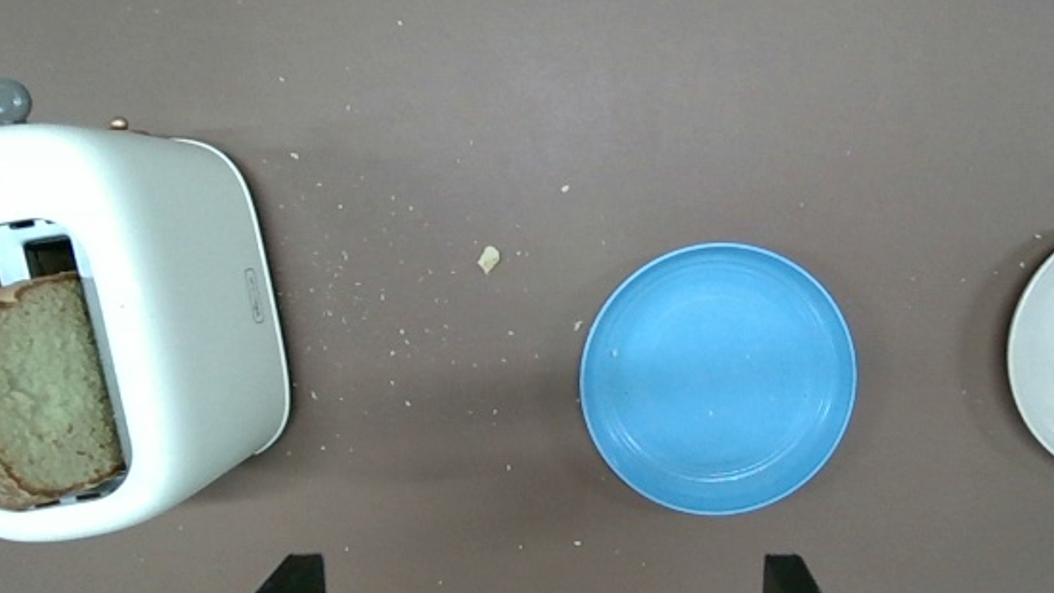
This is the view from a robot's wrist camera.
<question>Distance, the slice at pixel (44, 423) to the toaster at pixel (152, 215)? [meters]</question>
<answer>0.123 meters</answer>
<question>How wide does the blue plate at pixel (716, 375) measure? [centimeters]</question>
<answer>19.9 centimeters</answer>
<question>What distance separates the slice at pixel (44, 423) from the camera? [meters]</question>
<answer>0.390 meters</answer>
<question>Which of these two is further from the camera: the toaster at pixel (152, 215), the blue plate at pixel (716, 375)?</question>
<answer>The blue plate</answer>
